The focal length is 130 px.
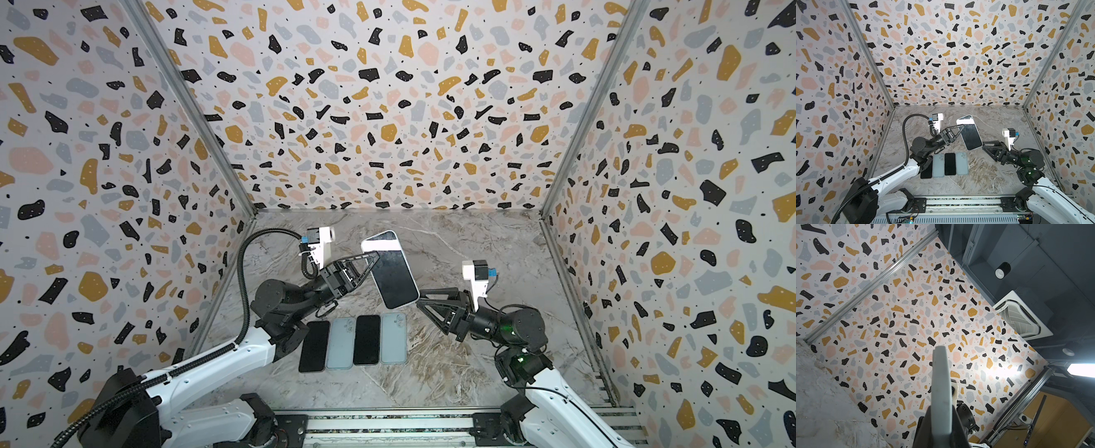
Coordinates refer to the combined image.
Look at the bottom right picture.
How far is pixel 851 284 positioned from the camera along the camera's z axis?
63.0 centimetres

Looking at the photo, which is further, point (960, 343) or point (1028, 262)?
point (1028, 262)

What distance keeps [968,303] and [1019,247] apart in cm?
238.5

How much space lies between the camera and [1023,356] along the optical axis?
2.700ft

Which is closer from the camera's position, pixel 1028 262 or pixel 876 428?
pixel 876 428

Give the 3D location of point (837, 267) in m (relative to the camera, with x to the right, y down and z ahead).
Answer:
(-0.458, -0.272, 0.524)

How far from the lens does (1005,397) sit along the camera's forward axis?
2.480 ft

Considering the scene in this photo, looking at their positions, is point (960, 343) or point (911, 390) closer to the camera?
point (911, 390)

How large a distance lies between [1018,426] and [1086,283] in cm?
257.9

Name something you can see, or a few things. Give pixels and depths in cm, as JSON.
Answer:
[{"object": "pale phone case", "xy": [941, 388], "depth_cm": 7.0}]

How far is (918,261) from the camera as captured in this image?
0.80 metres

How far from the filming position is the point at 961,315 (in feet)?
2.71

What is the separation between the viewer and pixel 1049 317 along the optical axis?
2241 millimetres

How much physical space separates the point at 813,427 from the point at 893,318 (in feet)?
1.77

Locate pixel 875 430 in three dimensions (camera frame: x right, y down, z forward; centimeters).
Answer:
(-33.2, 42.2, 56.5)

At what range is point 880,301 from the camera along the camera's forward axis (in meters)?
0.74

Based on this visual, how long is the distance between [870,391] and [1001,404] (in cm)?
75.7

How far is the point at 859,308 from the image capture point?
0.72 m
